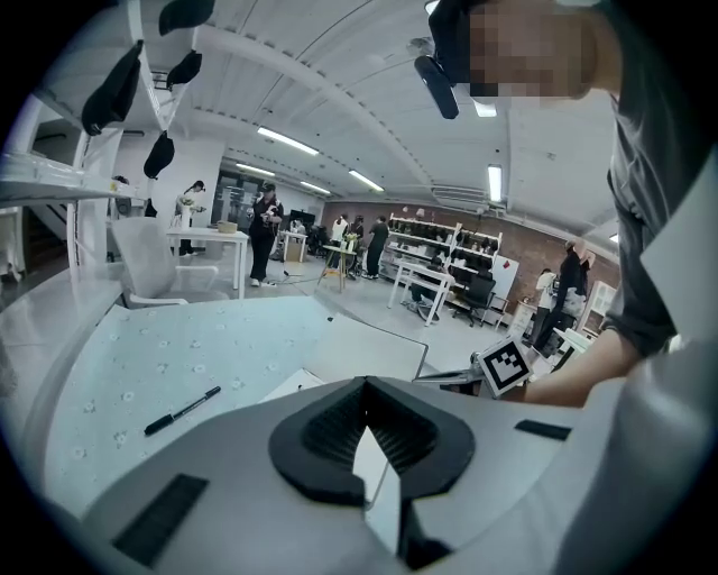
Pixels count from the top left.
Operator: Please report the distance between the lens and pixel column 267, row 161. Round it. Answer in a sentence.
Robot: Relative to the camera, pixel column 267, row 161 sits at a depth of 394 cm.
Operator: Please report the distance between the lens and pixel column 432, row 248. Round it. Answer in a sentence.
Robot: Relative to the camera, pixel column 432, row 248 sits at a depth of 403 cm.
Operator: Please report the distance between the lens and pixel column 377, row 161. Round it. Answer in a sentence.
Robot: Relative to the camera, pixel column 377, row 161 sits at a depth of 331 cm.
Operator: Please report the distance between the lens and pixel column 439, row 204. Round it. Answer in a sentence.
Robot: Relative to the camera, pixel column 439, row 204 sits at a depth of 408 cm.
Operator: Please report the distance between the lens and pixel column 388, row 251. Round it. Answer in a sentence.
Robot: Relative to the camera, pixel column 388, row 251 sits at a depth of 504 cm.
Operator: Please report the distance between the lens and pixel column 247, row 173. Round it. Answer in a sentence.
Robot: Relative to the camera, pixel column 247, row 173 sits at a depth of 412 cm.
